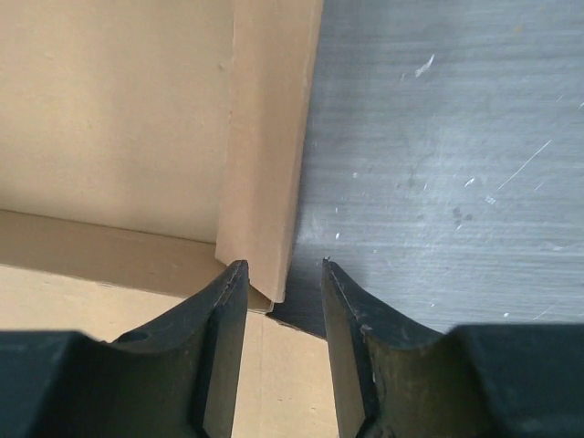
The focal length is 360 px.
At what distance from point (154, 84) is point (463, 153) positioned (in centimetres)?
19.5

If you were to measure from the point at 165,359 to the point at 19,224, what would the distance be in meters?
0.268

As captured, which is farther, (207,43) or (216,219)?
(216,219)

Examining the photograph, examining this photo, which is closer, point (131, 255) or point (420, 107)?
point (420, 107)

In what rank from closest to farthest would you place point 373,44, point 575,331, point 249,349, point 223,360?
point 575,331
point 223,360
point 373,44
point 249,349

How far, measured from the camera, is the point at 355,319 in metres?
0.084

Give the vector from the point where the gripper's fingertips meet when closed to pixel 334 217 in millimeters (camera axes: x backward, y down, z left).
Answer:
(-87, -21, -33)

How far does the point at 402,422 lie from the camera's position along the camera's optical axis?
55mm

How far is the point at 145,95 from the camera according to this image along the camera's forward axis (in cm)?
22.9

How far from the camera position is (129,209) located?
25.5 centimetres

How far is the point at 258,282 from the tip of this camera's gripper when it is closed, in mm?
54

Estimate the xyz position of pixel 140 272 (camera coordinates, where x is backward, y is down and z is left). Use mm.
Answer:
(-215, 30, 88)

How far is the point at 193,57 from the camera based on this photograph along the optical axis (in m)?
0.217

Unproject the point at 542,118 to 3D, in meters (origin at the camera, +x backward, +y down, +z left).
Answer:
(-0.201, -0.060, -0.145)

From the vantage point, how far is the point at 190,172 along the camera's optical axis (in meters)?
0.240

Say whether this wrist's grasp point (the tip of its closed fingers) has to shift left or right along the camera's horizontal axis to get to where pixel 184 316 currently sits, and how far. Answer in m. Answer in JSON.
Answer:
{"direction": "left", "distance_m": 0.023}

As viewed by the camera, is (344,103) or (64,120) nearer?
(344,103)

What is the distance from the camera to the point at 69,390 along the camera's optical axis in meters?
0.036

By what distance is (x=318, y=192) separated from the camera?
23.3 cm

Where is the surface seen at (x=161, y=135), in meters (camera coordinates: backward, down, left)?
(-0.235, -0.058, 0.082)

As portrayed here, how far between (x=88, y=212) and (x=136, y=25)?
132mm

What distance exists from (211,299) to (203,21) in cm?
18.1

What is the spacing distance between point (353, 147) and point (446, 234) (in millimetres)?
83

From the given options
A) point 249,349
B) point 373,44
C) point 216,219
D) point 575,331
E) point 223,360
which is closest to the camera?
point 575,331

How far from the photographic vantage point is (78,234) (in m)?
0.249

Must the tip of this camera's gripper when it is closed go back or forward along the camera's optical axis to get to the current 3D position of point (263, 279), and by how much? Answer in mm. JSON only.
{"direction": "forward", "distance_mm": 48}

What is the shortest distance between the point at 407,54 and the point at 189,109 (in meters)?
0.135
